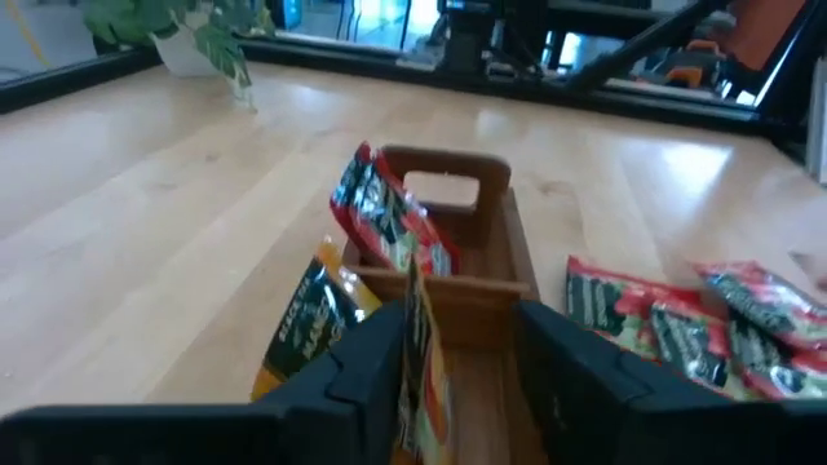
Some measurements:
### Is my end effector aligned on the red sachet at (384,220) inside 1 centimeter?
no

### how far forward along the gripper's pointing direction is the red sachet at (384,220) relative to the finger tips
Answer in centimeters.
7.7 centimeters

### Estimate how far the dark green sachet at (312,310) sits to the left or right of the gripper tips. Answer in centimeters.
4.2 centimeters left

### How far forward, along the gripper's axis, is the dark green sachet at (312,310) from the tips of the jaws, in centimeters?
1.5 centimeters

